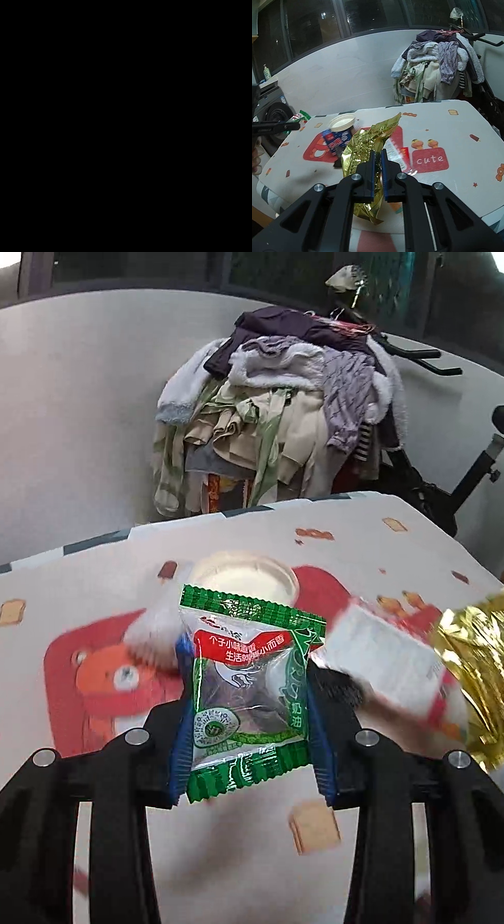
the washing machine at 274,114 → the dark wrapper at 338,164 length (cm): 115
the washing machine at 274,114 z distance from camera (cm): 90
distance the spot at 369,109 to the white-lidded blue cup at 341,134 (cm): 28
direct distance the table at 464,155–the spot at 337,109 (cm): 127
dist the spot at 443,73 to the spot at 308,69 (cm): 122
